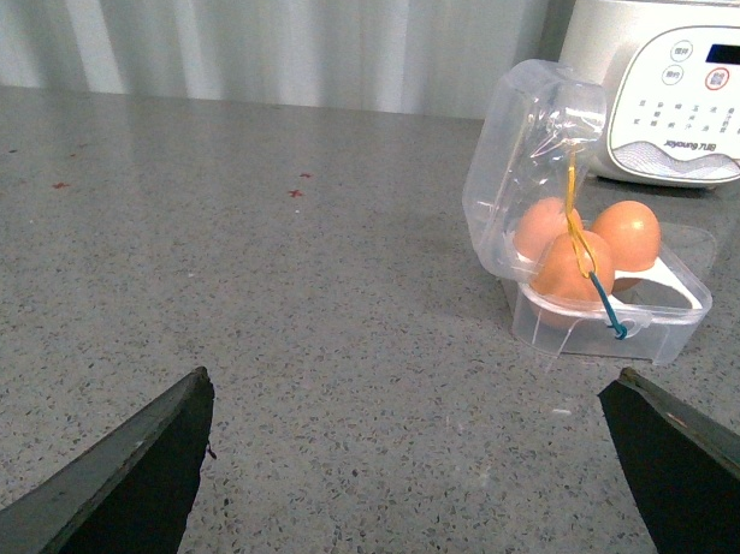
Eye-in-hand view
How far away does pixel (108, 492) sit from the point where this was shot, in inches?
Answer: I'd estimate 2.6 in.
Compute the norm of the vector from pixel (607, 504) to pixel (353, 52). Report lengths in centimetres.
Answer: It comes to 67.4 cm.
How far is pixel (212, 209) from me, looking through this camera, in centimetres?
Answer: Its depth is about 39.8 cm.
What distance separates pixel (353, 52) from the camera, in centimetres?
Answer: About 70.3 cm.
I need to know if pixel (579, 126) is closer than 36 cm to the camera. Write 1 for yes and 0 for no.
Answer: 1
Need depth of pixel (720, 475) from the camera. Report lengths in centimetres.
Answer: Maybe 7.3 cm.
